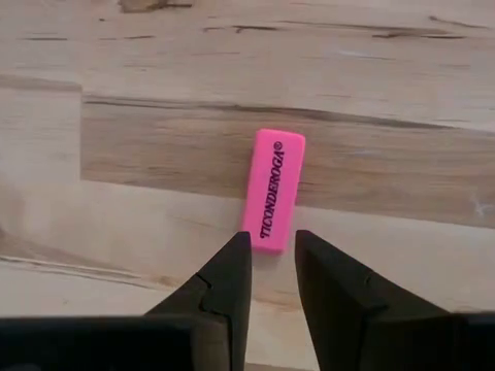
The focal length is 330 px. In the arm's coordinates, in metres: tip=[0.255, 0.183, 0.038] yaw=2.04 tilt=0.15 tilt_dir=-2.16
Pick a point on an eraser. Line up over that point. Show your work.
Eraser: at (276, 190)
Where the gripper would land: (276, 208)
Gap right in the image ≈ 0.000 m
Gap up in the image ≈ 0.008 m
Image right, in the arm's axes = (cos(yaw), sin(yaw)) = (cos(2.04), sin(2.04)) = (-0.452, 0.892)
Image up, in the arm's axes = (-sin(yaw), cos(yaw)) = (-0.892, -0.452)
Move = gap right * image right + gap up * image up = 0.000 * (-0.452, 0.892) + 0.008 * (-0.892, -0.452) = (-0.007, -0.004) m
New position = tip + move = (0.255, 0.183) + (-0.007, -0.004) = (0.248, 0.179) m
Distance to move = sqrt((-0.007)^2 + (-0.004)^2) = 0.008 m
Lined up already (within 0.02 m)? 0.008 < 0.02, so yes
